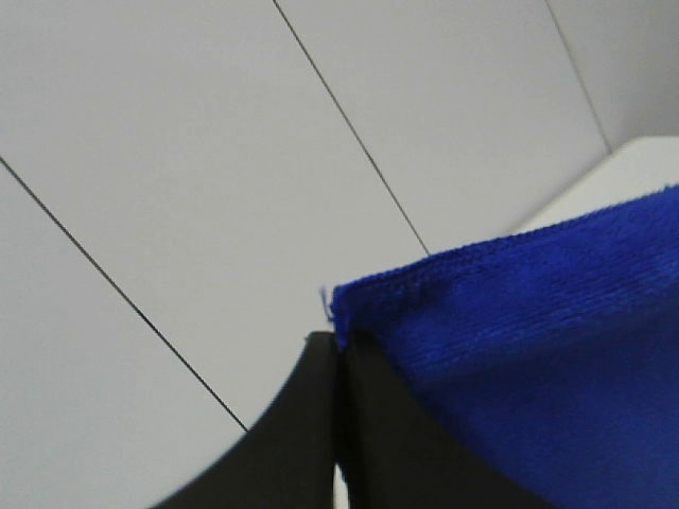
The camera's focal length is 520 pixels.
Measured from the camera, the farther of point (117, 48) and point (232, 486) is point (117, 48).
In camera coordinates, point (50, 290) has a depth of 0.642 m.
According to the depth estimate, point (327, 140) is 0.743 m from the camera.
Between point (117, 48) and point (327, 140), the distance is 0.287 m.
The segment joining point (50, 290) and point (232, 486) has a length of 0.671 m.
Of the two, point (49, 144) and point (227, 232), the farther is point (227, 232).
